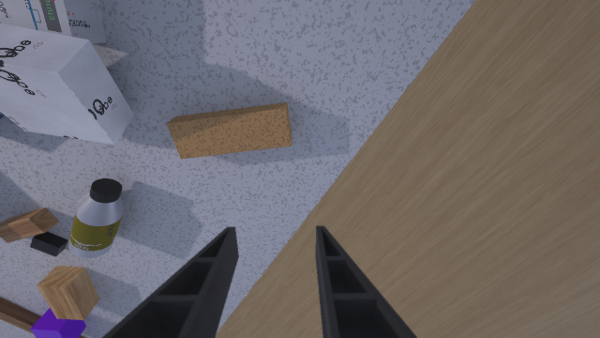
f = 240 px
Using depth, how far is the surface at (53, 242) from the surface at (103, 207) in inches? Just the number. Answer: 6.0
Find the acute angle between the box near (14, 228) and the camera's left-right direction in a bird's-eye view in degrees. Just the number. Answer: 17
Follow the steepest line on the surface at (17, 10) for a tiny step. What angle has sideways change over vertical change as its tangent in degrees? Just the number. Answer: 90
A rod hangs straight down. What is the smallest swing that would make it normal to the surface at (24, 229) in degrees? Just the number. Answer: 0
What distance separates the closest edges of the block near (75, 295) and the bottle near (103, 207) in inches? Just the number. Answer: 3.9
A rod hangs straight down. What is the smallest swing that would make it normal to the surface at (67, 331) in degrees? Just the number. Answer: 90
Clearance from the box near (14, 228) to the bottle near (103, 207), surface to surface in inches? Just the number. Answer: 1.4
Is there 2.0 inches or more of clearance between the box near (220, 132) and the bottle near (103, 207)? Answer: Yes
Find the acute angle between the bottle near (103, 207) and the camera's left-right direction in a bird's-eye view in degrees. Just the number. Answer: 59
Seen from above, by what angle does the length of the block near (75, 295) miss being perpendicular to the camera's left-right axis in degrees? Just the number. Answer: 8
